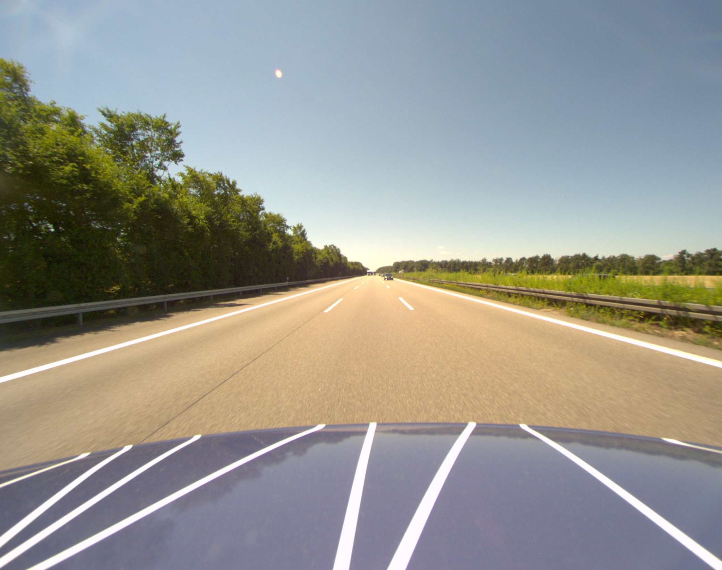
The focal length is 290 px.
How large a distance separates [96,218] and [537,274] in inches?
796

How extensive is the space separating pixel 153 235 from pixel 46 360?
10.7 meters

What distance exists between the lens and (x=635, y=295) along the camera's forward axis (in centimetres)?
731

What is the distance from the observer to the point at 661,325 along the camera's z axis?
23.7 ft

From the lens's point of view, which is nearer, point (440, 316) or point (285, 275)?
point (440, 316)

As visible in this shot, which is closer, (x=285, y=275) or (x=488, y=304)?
(x=488, y=304)

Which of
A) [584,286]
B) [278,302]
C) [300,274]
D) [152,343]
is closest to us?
[152,343]

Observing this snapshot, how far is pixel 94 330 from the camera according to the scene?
33.5 feet

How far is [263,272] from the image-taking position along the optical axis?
32085mm

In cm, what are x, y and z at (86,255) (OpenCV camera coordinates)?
(-1116, -120, 1244)

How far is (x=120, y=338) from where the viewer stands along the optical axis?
28.5ft

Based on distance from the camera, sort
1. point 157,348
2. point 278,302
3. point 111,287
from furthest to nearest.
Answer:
point 278,302
point 111,287
point 157,348

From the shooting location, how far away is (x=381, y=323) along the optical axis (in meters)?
9.50

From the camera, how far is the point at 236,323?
35.0ft

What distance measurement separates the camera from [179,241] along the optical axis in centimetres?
1861

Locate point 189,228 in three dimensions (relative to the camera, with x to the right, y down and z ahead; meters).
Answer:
(-10.75, -3.58, 18.83)

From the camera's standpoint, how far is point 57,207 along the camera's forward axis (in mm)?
11068

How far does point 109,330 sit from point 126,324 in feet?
3.62

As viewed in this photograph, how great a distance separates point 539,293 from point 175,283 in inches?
774

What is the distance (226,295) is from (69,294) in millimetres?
11337

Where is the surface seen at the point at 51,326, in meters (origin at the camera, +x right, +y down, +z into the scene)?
(-11.31, 1.52, 11.30)

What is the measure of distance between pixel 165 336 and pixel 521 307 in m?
12.7

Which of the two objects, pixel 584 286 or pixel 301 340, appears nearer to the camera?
pixel 301 340
